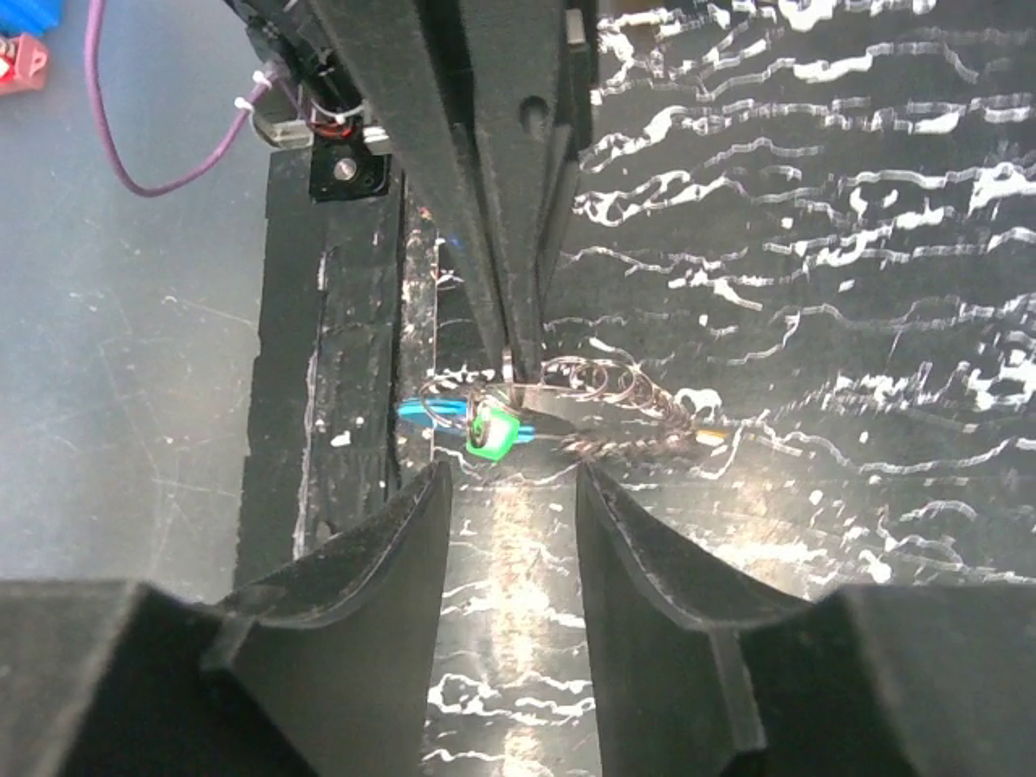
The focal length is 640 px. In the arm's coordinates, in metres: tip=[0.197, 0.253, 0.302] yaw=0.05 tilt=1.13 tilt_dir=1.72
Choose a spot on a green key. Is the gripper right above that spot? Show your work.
Green key: at (502, 421)
Where the gripper would land: (609, 534)
Gap right in the image ~ -0.013 m
Gap up in the image ~ 0.024 m
Image right, in the arm's axes = (cos(yaw), sin(yaw)) = (cos(0.05), sin(0.05)) = (0.999, 0.050)
Image up, in the arm's axes = (-sin(yaw), cos(yaw)) = (-0.050, 0.999)
Move = gap right * image right + gap up * image up = -0.013 * (0.999, 0.050) + 0.024 * (-0.050, 0.999) = (-0.014, 0.023) m
Target = tip + move = (0.197, 0.253) + (-0.014, 0.023) = (0.183, 0.276) m
Length of the move = sqrt((-0.014)**2 + 0.023**2) = 0.027 m
Lined up (within 0.02 m)? 0.027 >= 0.02, so no
